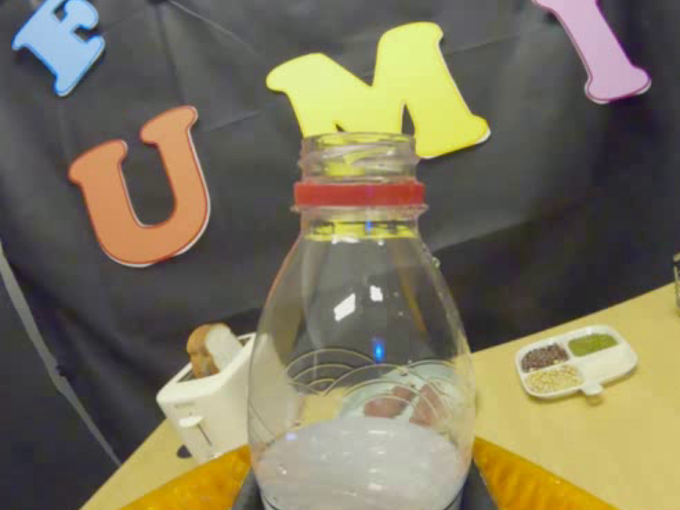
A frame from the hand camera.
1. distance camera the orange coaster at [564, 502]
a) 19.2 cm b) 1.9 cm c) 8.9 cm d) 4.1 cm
c
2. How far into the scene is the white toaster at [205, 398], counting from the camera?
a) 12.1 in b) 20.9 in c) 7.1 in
b
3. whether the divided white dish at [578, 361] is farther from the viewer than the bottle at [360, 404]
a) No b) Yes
b
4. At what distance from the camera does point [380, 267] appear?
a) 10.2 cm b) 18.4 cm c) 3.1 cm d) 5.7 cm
a
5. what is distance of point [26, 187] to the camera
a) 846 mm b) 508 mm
a
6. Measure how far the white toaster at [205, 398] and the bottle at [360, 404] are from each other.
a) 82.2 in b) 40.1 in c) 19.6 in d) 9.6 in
c
